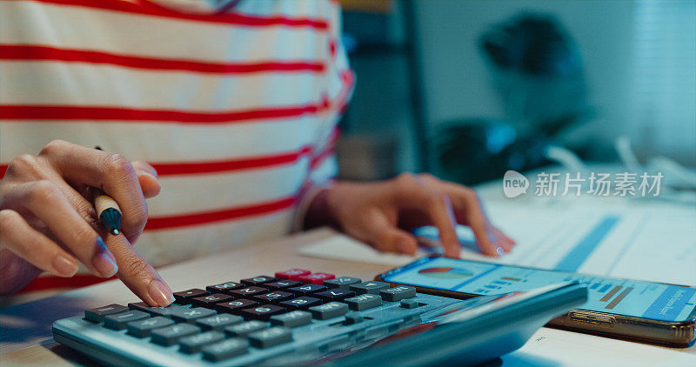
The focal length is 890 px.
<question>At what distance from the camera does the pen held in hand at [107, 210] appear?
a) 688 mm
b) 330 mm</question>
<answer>a)</answer>
